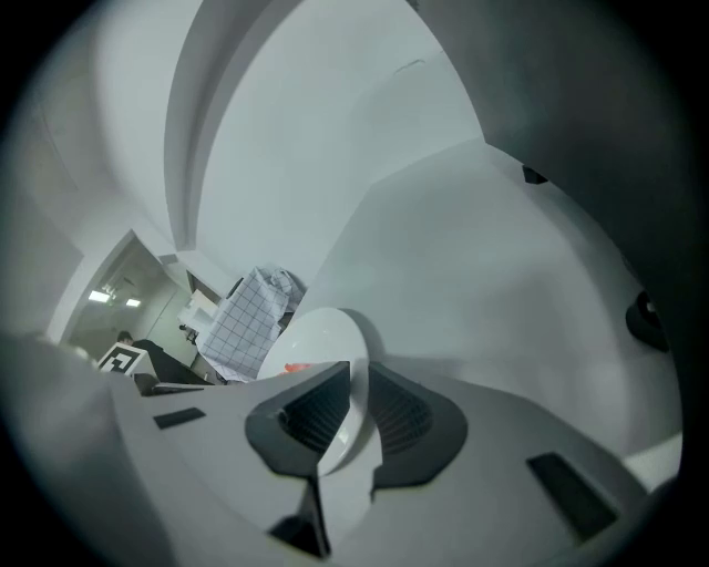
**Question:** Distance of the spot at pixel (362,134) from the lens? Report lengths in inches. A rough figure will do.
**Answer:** I'd say 14 in.

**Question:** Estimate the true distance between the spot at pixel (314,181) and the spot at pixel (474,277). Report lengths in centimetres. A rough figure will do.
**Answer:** The distance is about 59 cm.

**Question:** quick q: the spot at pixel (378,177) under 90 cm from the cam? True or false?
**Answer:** true

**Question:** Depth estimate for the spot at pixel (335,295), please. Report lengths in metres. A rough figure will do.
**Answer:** Around 0.21 m.

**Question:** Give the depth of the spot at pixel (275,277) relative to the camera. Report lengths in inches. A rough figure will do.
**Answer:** Roughly 41 in from the viewpoint.

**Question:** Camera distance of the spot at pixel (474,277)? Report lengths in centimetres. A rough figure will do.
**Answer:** Around 11 cm.

